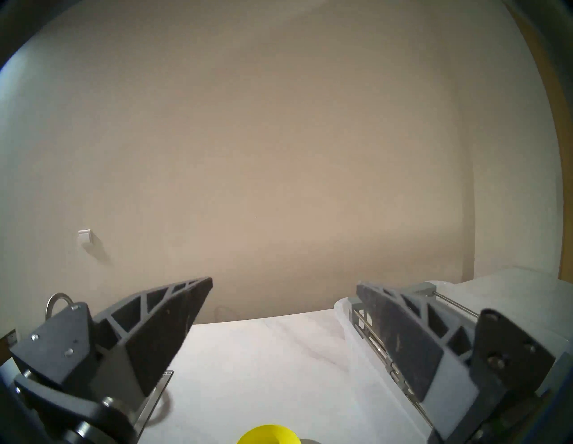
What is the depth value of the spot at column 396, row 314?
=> 79 mm
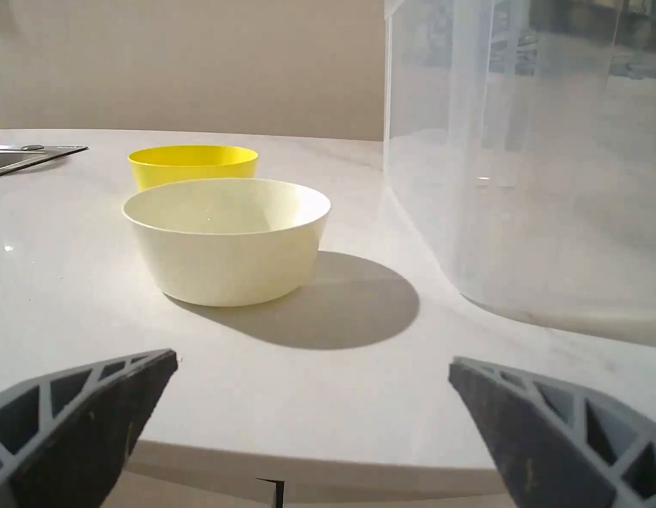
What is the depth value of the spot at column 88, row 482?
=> 72 mm
